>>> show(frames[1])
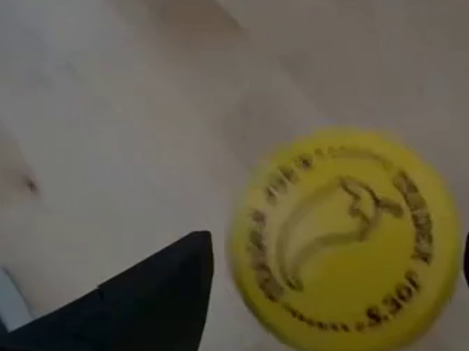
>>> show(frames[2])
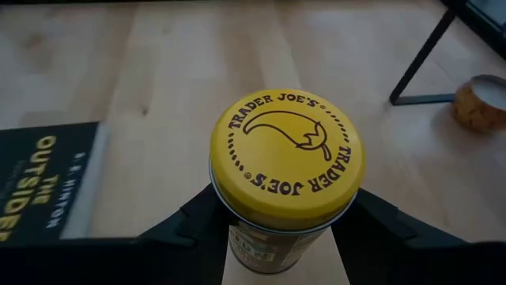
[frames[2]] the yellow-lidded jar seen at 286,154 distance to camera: 7.4 cm
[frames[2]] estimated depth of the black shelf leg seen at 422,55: 24.6 cm
